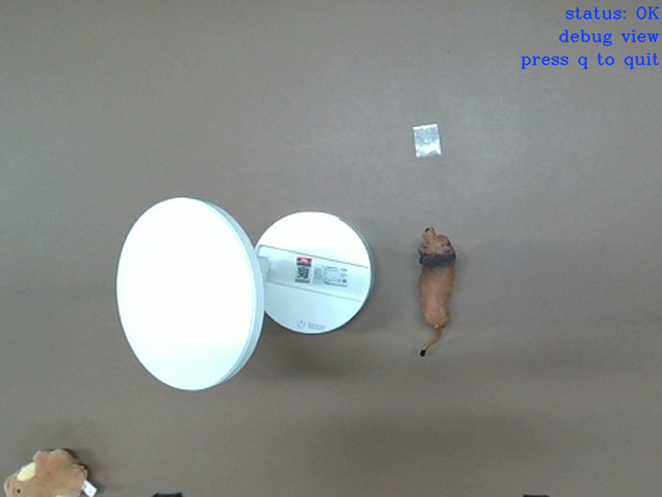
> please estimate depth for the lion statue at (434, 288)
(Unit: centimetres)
50.9
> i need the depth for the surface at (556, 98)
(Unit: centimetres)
54.1
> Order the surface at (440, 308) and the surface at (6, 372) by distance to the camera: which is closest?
surface at (440, 308)
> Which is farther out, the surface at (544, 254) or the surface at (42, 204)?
surface at (42, 204)
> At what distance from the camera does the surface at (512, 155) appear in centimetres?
54.9
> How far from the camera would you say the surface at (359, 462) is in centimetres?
58.5
